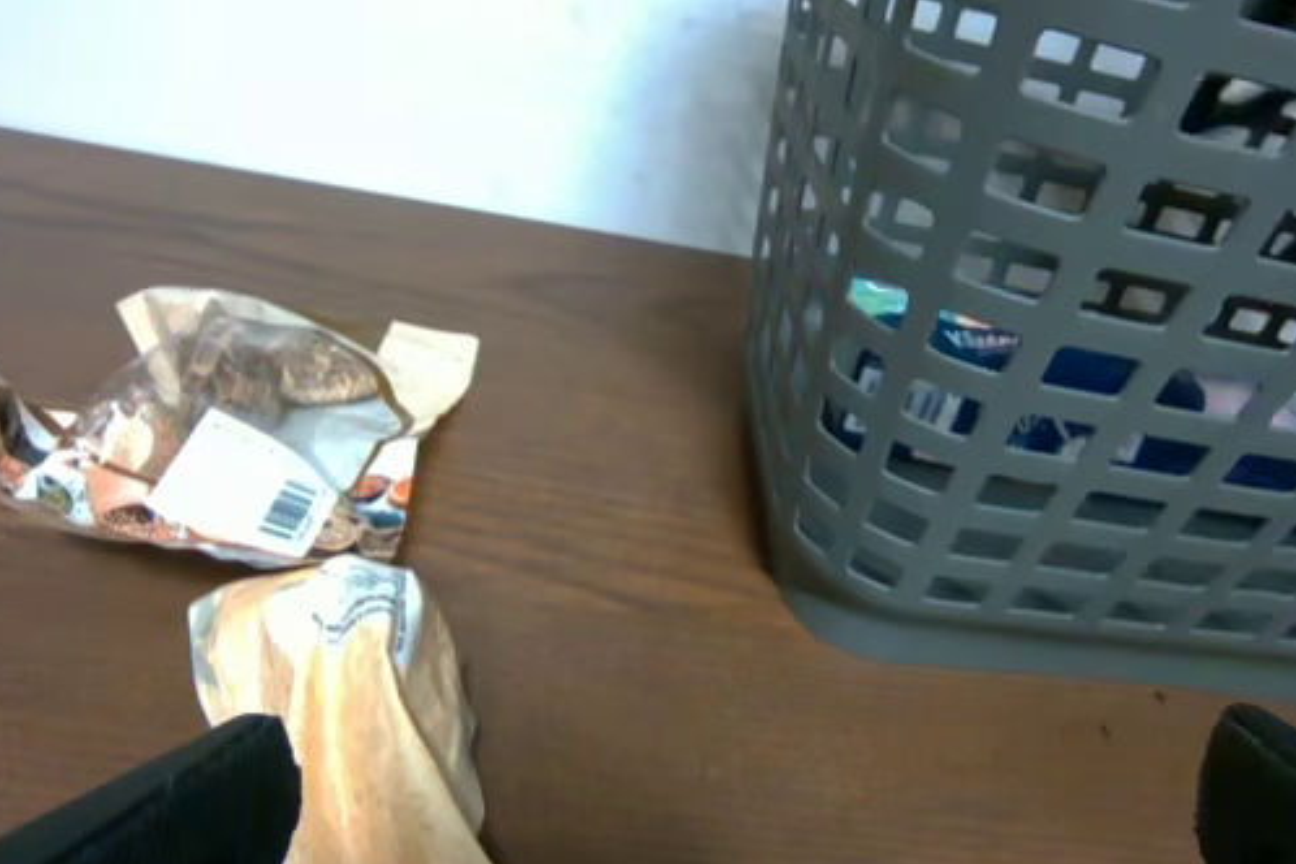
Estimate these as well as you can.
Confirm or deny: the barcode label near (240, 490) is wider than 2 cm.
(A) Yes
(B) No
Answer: (A) Yes
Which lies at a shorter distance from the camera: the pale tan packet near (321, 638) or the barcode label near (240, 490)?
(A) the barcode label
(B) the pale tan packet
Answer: (B) the pale tan packet
